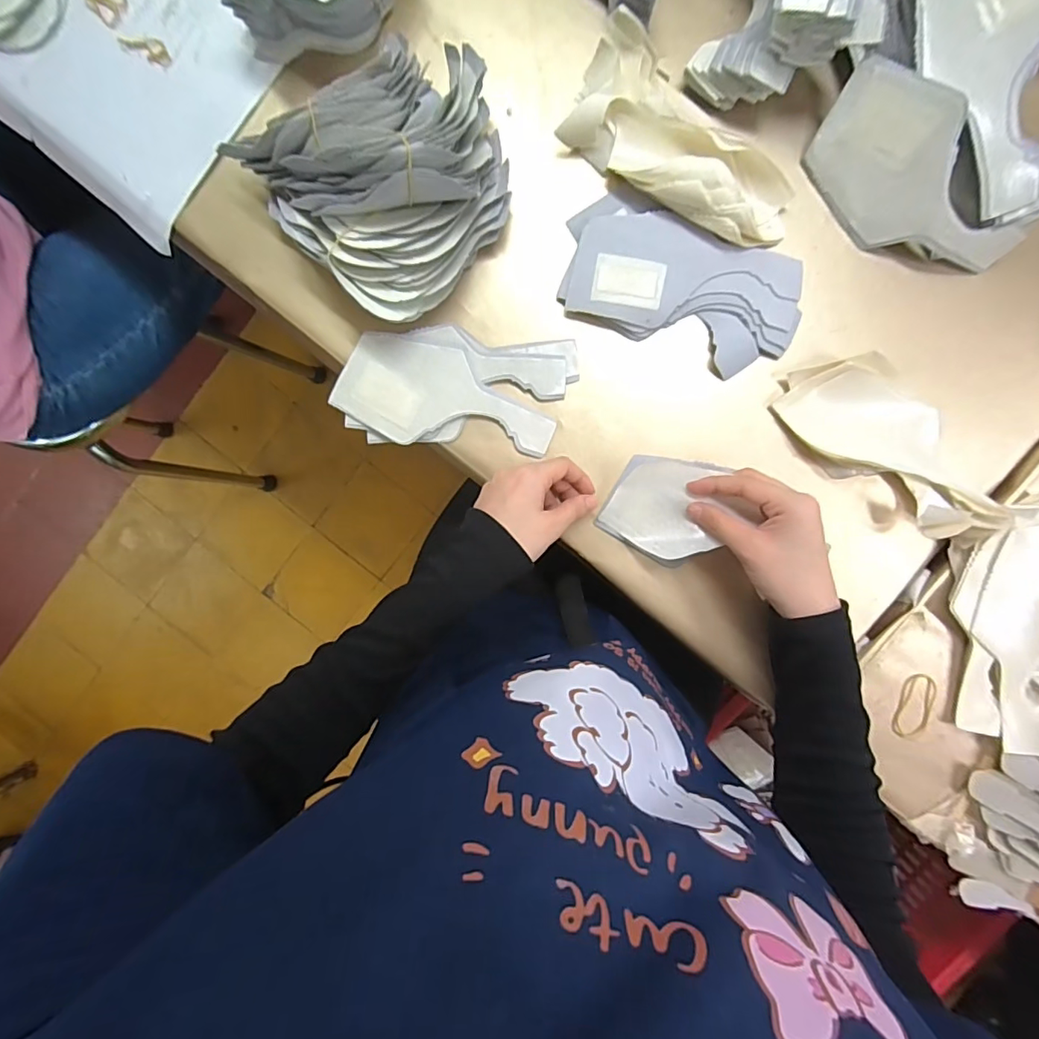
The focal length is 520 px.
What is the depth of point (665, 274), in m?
0.408
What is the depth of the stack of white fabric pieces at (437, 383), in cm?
43.4
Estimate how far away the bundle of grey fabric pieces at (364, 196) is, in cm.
37.9
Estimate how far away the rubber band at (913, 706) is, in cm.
42.8
